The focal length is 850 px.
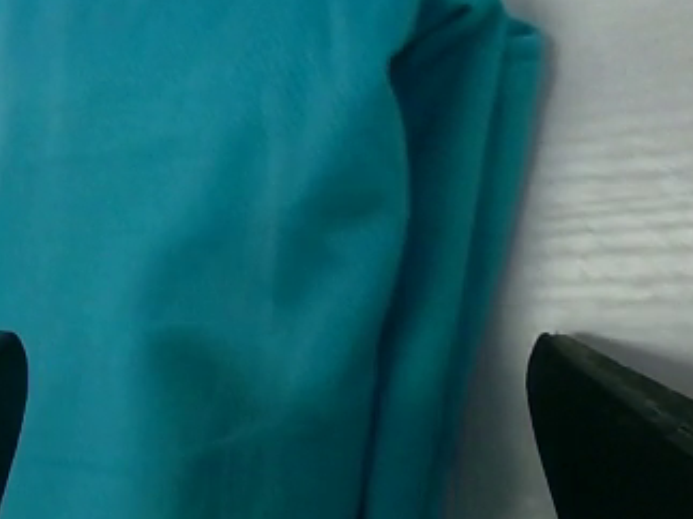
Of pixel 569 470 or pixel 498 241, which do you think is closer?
pixel 569 470

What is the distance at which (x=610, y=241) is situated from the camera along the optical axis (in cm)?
14.7

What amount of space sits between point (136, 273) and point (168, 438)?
0.034 metres

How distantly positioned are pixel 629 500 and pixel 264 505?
0.068m

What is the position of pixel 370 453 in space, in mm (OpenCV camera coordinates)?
(4, 35, 154)

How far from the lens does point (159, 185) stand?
0.562 ft

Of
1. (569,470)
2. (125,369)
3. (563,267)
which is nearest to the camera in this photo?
(569,470)

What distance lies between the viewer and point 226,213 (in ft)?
0.528

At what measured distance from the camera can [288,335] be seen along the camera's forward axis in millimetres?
153

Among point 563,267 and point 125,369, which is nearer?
point 563,267

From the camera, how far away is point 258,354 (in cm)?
15.6

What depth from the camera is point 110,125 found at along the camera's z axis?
181mm

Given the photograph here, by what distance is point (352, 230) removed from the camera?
149 mm

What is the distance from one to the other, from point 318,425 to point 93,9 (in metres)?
0.108

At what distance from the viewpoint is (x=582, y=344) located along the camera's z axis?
0.135 meters

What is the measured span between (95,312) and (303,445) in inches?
2.29

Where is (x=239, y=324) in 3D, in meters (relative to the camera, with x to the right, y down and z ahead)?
(-0.020, 0.012, 0.158)

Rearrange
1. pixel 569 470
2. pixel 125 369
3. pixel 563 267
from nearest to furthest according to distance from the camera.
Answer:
pixel 569 470
pixel 563 267
pixel 125 369

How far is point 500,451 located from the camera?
0.516 ft

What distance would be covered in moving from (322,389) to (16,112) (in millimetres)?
109

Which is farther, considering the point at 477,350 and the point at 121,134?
the point at 121,134

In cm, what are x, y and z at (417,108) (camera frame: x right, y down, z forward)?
(1.2, -2.7, 15.1)

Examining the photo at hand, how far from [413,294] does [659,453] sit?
0.197ft
